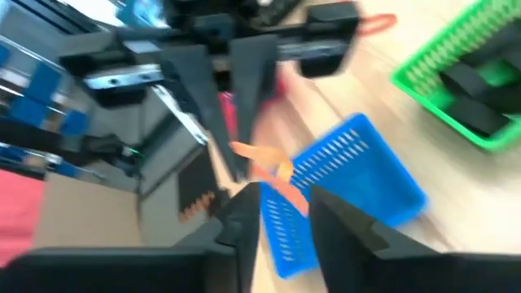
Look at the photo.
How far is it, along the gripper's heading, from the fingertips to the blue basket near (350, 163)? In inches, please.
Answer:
8
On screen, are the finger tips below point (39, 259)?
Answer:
no
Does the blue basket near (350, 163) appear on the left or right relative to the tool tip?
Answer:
right
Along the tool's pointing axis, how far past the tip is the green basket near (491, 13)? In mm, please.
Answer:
179
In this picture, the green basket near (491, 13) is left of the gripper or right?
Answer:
right
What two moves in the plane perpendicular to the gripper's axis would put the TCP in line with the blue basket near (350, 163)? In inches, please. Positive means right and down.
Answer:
(4, 3)
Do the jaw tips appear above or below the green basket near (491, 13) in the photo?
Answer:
below
